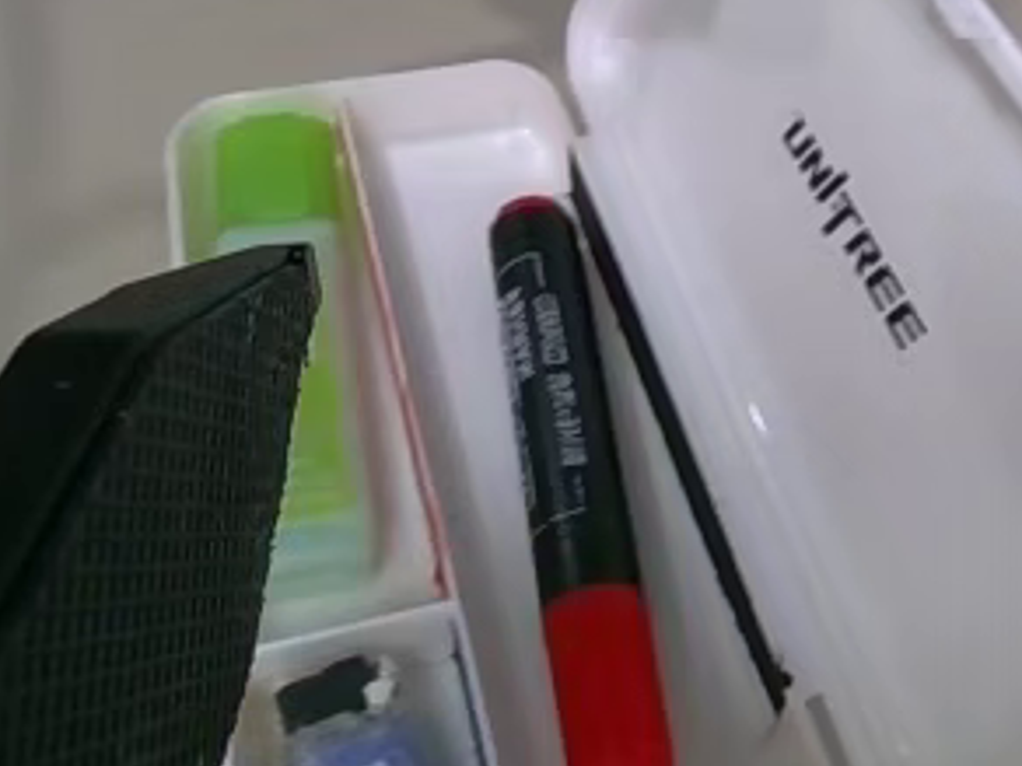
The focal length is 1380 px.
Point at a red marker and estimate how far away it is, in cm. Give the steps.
Location: (572, 470)
Edge pixels: (531, 516), (624, 500)
Apparent size = sqrt((624 - 531)^2 + (516 - 500)^2) = 94 px
True size ≈ 1.7 cm
Distance from the camera = focal length * true size / apparent size = 1380 * 1.7 / 94 = 25.0 cm
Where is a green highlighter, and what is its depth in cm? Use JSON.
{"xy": [285, 187], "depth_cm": 29.4}
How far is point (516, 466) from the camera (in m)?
0.278
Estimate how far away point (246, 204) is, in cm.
29.1
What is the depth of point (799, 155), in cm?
26.0
